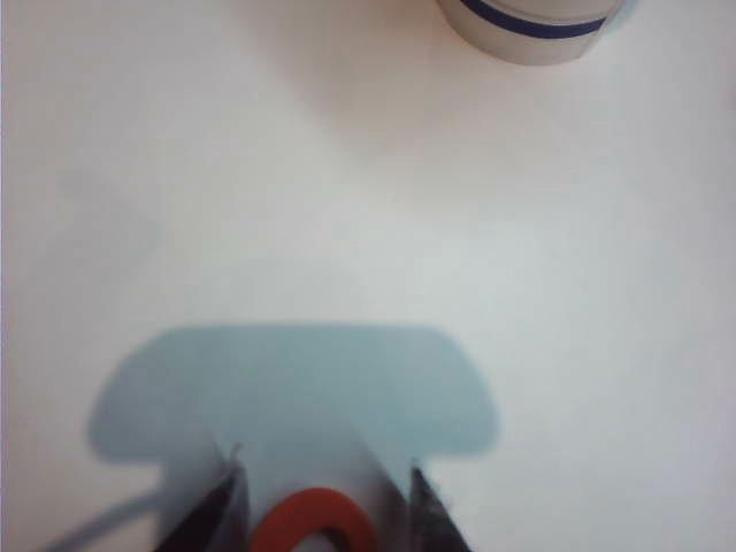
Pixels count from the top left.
Operator: How far is the spot at pixel (x=649, y=100) from where the picture was taken, in cm? Round it. Answer in a sentence.
Robot: Along the camera's viewing axis, the spot at pixel (x=649, y=100) is 14 centimetres out.
Operator: From the camera, how far is the spot at pixel (x=170, y=297), in cm? Round it. Answer in a sentence.
Robot: The picture puts the spot at pixel (x=170, y=297) at a depth of 11 centimetres.
Operator: Give me the range from the camera to the spot at pixel (x=193, y=314). Measure in cm. Round it. Answer in a sentence.
Robot: Judging by eye, the spot at pixel (x=193, y=314) is 11 centimetres from the camera.
Operator: The spot at pixel (x=258, y=154) or the spot at pixel (x=84, y=446): which one is nearer the camera? Answer in a sentence.
Robot: Weighing the spot at pixel (x=258, y=154) against the spot at pixel (x=84, y=446) for camera distance, the nearer is the spot at pixel (x=84, y=446).
Operator: How far back from the lens is the spot at pixel (x=28, y=397), in cm? Round it. Answer in a sentence.
Robot: From the lens, the spot at pixel (x=28, y=397) is about 10 centimetres away.
Operator: The spot at pixel (x=528, y=428) — depth, in cm? Round it. Answer in a sentence.
Robot: In camera coordinates, the spot at pixel (x=528, y=428) has a depth of 11 centimetres.
